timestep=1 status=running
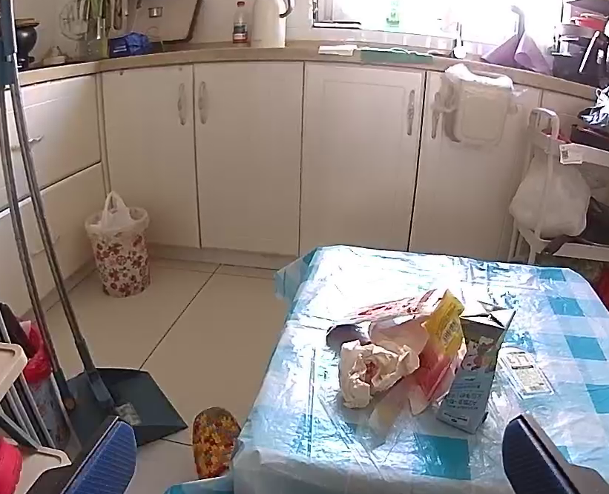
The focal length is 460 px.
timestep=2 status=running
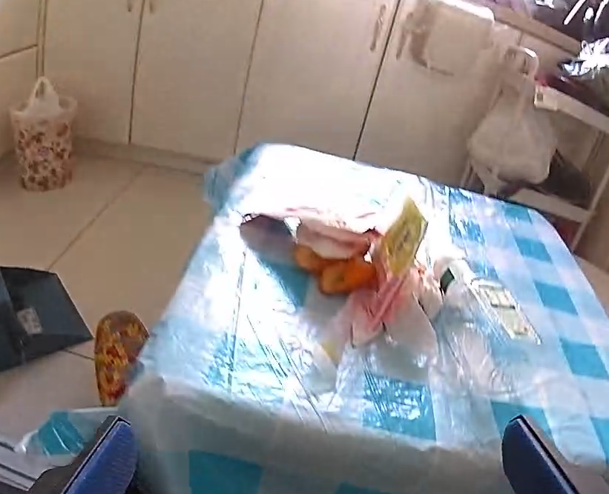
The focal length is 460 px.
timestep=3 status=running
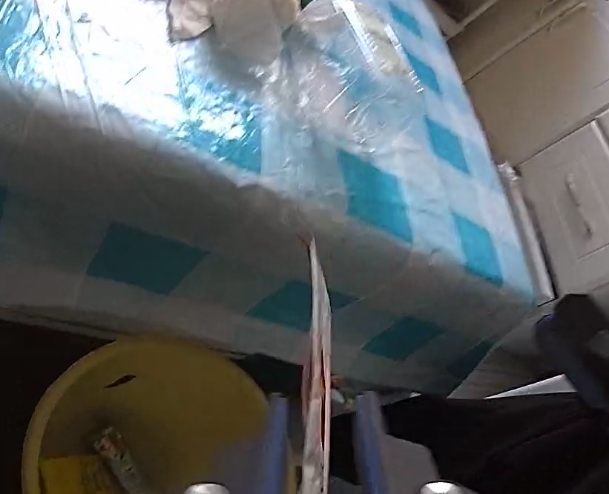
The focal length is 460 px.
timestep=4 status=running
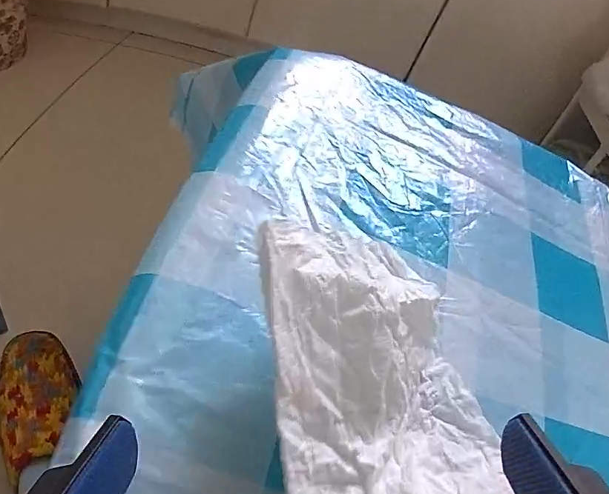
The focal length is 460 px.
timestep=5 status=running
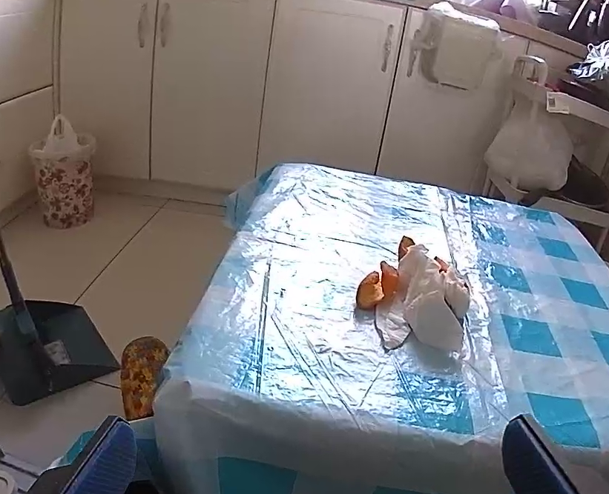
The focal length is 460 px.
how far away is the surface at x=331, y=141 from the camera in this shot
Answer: 1.373 m from the camera.
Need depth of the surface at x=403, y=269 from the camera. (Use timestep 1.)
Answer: 0.741 m.
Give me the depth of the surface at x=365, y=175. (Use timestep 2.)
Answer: Close to 0.670 m.
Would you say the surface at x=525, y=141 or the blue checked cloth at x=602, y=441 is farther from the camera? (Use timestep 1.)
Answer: The more distant is the surface at x=525, y=141.
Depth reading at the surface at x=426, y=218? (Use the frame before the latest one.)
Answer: It's roughly 0.213 m from the lens.
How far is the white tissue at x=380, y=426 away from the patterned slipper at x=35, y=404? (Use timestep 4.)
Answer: Approximately 0.417 m.
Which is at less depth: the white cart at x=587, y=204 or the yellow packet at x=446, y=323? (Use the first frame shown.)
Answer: The yellow packet sits closer.
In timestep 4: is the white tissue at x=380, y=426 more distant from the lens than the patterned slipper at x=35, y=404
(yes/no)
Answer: No.
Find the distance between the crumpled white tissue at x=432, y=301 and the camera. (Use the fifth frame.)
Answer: It's 0.366 m away.
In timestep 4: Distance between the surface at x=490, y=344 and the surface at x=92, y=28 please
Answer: Looks like 1.185 m.
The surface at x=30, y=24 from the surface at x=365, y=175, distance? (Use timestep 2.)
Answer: My estimate is 1.268 m.
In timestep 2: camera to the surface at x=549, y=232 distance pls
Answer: It's about 0.664 m away.
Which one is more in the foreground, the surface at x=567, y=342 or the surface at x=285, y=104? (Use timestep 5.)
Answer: The surface at x=567, y=342 is in front.
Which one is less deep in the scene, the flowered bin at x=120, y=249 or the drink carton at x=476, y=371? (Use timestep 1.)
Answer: Closer: the drink carton
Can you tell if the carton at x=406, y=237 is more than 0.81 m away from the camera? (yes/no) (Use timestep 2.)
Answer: No.
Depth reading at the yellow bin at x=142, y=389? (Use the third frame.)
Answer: I'd say 0.418 m.
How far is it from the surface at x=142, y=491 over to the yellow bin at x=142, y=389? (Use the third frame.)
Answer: Around 0.133 m, point to point.
